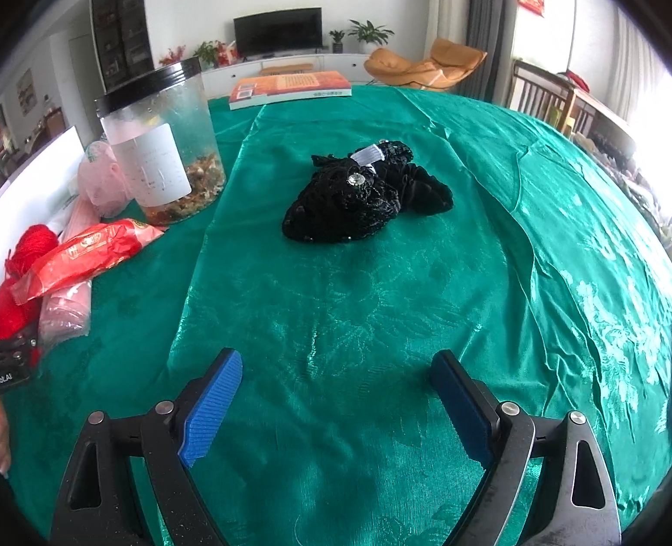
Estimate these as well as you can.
How far does the camera sit from the book at (290, 86)?
0.361 m

How far does the camera sit from point (491, 95)?
1.702 m

How far does the camera sit from point (359, 238)?
0.156 m

How far does the camera sit from point (446, 342)?
0.118 m

How far does the camera sit from point (431, 281)?
0.140 m

How far does the camera sit from point (314, 450)?
0.089 m

